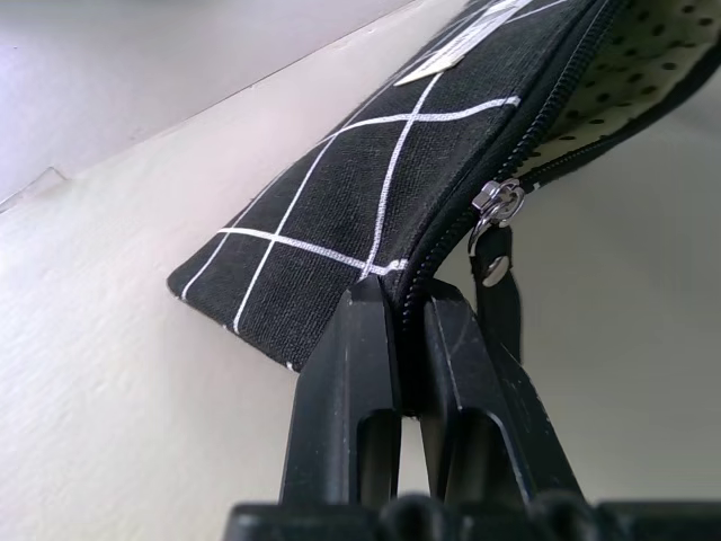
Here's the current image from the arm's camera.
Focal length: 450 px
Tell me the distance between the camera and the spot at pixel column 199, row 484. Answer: Somewhere near 138 millimeters.
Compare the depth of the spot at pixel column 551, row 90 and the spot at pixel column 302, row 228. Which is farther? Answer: That's the spot at pixel column 302, row 228.
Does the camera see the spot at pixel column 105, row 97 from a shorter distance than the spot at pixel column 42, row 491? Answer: no
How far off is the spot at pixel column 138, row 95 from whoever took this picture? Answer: Close to 234 millimeters.
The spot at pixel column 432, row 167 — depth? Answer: I'd estimate 104 millimeters.
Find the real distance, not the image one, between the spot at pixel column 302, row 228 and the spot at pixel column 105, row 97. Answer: About 178 millimeters.
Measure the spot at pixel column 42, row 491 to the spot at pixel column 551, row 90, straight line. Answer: Somewhere around 184 millimeters.
